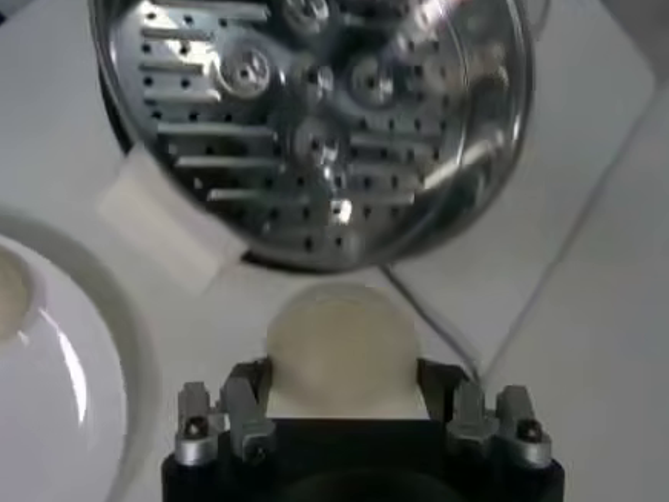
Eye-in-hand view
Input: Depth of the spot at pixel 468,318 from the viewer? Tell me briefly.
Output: Depth: 59.4cm.
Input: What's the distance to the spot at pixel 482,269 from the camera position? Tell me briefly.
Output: Roughly 61.0cm.
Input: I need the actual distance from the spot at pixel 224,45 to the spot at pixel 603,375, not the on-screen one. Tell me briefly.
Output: 48.7cm
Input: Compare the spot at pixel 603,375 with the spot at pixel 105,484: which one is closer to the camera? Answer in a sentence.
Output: The closer one is the spot at pixel 105,484.
